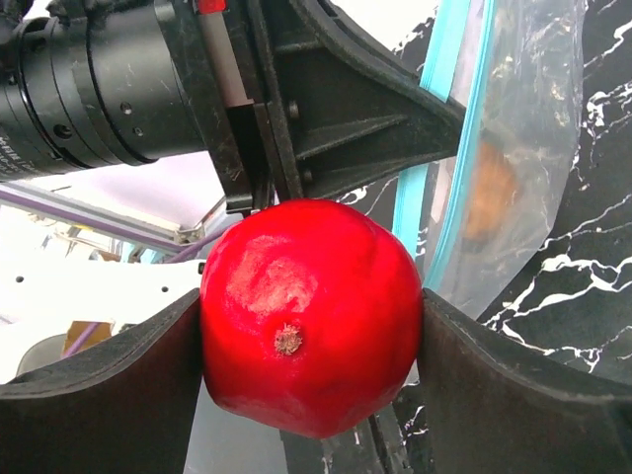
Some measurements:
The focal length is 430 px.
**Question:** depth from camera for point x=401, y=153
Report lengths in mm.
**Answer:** About 178 mm.

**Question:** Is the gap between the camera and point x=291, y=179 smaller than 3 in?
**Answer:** No.

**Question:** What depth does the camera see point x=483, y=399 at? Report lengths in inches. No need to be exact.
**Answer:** About 3 in.

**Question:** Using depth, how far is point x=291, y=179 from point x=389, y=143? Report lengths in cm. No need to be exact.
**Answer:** About 4 cm.

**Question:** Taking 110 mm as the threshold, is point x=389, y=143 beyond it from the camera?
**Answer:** Yes.

